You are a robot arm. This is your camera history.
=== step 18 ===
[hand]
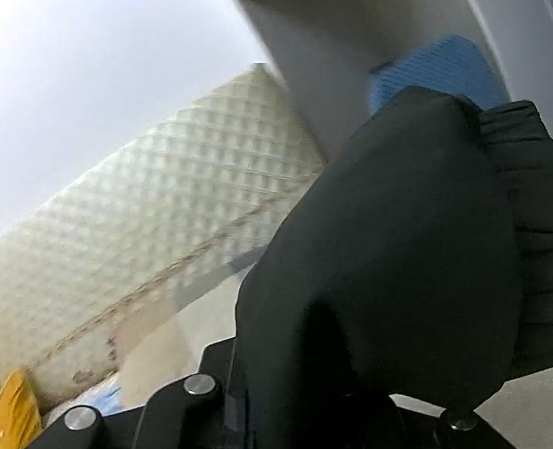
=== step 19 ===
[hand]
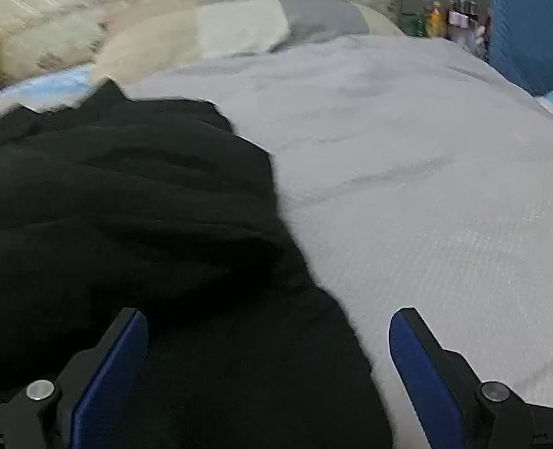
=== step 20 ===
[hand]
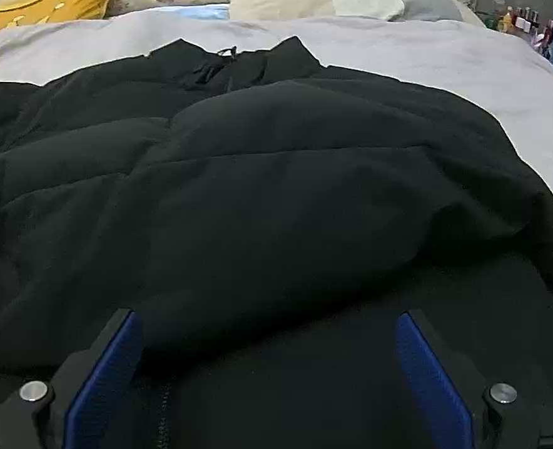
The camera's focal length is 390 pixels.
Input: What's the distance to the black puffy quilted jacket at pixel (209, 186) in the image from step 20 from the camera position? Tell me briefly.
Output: Around 17.3 centimetres.
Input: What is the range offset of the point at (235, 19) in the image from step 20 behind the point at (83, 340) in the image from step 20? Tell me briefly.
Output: by 60.8 centimetres
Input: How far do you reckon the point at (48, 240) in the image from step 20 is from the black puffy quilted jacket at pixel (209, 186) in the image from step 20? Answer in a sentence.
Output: I'd say 8.4 centimetres.
